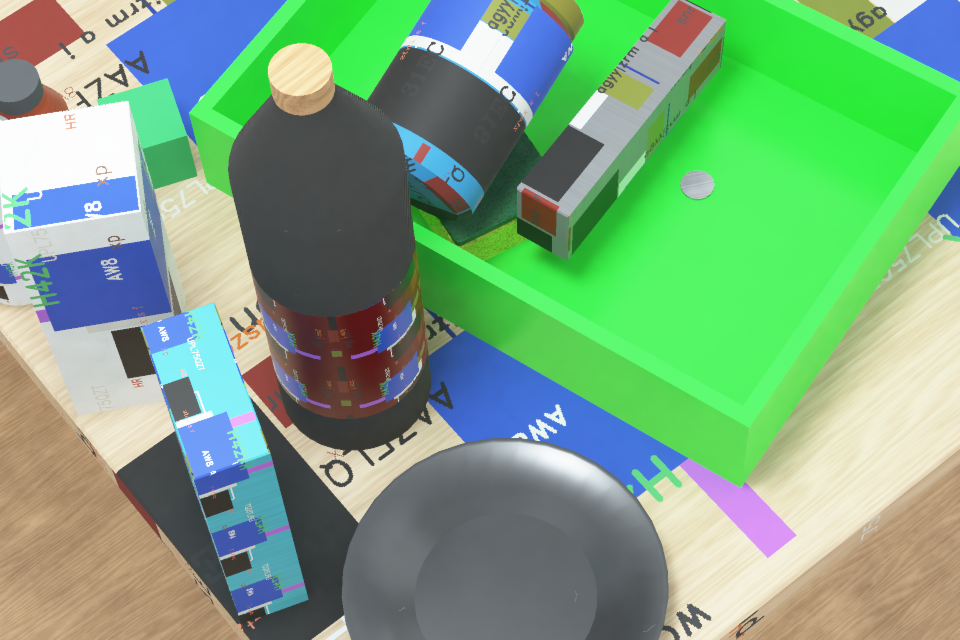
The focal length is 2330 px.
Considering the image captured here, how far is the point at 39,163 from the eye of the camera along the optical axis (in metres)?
1.198

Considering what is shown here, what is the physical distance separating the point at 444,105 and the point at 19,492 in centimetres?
120.0

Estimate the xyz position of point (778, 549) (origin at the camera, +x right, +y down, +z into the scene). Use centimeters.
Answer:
(16.6, 12.8, 129.6)

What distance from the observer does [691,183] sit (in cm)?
141.1

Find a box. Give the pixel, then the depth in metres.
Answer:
(619, 127), 1.339 metres

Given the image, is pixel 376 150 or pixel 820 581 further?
pixel 820 581

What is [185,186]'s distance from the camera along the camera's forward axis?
1430 millimetres

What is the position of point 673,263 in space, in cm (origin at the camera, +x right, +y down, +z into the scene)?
(11.5, -3.4, 138.6)

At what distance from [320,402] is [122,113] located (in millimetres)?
197

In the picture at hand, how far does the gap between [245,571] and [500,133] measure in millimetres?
286

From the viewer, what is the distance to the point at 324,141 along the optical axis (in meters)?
1.107

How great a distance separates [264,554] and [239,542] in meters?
0.026

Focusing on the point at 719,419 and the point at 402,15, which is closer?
the point at 719,419

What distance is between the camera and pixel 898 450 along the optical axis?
4.340ft

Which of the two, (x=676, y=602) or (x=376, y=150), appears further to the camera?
(x=676, y=602)

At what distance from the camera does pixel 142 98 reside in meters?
1.409

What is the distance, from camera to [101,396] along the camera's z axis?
4.391 ft

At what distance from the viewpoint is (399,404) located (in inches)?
51.53

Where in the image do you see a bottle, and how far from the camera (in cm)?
(332, 255), 115.0 cm
